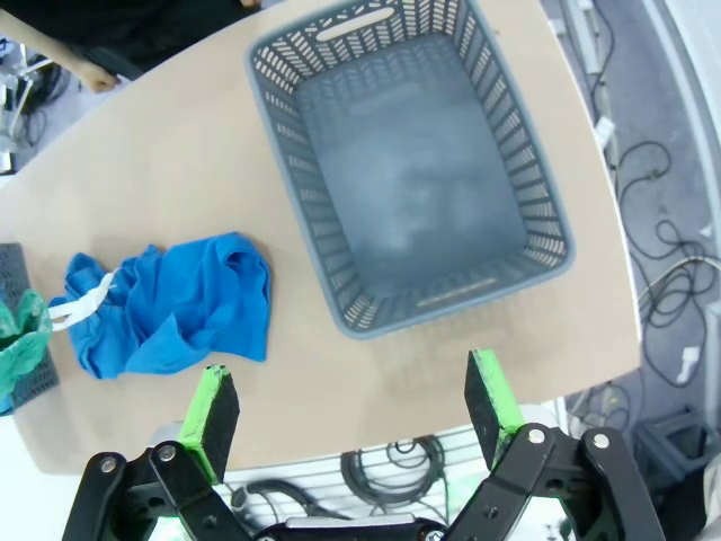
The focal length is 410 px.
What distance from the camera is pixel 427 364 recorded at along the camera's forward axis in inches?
19.02

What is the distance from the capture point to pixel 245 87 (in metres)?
0.467

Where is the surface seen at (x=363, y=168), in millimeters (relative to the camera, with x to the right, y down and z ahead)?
(4, -129, 459)

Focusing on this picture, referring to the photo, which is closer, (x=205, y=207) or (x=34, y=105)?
(x=205, y=207)

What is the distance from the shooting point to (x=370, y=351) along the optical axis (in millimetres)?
492

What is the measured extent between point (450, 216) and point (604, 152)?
3.623ft

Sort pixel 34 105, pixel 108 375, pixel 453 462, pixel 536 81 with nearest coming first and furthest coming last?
pixel 536 81 < pixel 108 375 < pixel 453 462 < pixel 34 105

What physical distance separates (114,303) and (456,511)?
0.659 m

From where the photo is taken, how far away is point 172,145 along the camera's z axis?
1.616 feet

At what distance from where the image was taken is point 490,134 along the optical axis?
430 millimetres

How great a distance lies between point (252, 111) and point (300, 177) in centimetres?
16.5

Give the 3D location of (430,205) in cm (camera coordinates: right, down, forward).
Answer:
(8.0, -8.4, 45.3)

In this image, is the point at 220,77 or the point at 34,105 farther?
the point at 34,105

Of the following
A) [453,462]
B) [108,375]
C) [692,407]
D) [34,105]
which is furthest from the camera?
[34,105]

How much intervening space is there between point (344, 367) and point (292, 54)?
0.368 m

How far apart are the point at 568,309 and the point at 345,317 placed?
10.75 inches

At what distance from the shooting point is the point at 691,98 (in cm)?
108.4

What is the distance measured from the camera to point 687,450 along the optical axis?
3.939ft

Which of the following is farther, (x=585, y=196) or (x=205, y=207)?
(x=205, y=207)

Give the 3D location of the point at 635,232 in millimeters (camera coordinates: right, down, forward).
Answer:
(968, -167, 1202)

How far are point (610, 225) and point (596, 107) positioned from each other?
105.2 centimetres

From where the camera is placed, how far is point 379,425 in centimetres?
50.5

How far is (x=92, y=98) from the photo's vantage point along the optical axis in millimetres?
1441
